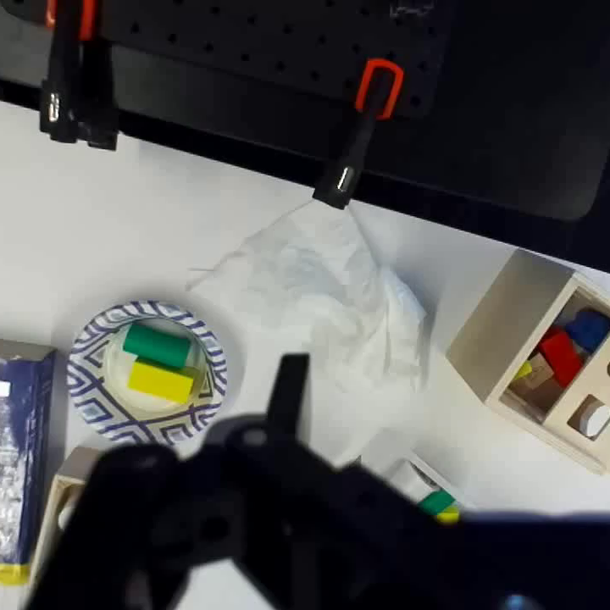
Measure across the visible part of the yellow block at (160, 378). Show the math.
Physical size: about 6.1 cm
Endpoints: (130, 371), (191, 387)
Size in the image = sqrt((191 - 130)^2 + (387 - 371)^2) = 63 px
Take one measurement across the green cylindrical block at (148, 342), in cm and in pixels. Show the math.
Physical size: about 6.2 cm
Endpoints: (125, 336), (188, 355)
Size in the image = sqrt((188 - 125)^2 + (355 - 336)^2) = 66 px
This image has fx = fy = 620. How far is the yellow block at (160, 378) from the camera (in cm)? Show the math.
Depth = focal length * physical size / size in the image = 620 * 6.1 / 63 = 60.0 cm
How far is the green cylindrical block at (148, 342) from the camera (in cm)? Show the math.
Depth = focal length * physical size / size in the image = 620 * 6.2 / 66 = 58.2 cm
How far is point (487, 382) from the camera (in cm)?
54.0
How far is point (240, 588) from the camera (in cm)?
71.7
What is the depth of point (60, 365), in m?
0.63
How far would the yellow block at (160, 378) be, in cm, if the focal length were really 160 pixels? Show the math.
Depth = focal length * physical size / size in the image = 160 * 6.1 / 63 = 15.5 cm
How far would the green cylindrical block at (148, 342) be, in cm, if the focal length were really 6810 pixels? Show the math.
Depth = focal length * physical size / size in the image = 6810 * 6.2 / 66 = 639.7 cm
